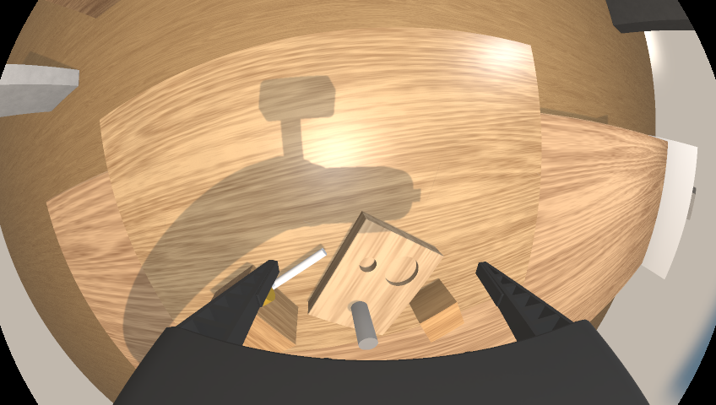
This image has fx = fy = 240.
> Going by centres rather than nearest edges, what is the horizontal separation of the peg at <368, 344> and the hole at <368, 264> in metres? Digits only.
0.048
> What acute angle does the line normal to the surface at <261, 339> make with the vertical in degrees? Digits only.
0
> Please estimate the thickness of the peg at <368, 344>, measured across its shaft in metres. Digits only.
0.016
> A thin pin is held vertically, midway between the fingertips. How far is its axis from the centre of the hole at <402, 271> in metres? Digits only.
0.067
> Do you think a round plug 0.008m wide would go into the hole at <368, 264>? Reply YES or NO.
YES
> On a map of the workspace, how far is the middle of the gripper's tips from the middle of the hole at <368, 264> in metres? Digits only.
0.044
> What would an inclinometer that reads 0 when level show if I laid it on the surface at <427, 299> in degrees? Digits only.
90
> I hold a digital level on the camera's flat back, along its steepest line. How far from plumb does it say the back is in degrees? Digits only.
71
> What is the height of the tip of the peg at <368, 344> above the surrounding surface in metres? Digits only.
0.046
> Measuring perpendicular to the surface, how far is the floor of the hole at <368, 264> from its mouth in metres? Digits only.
0.008
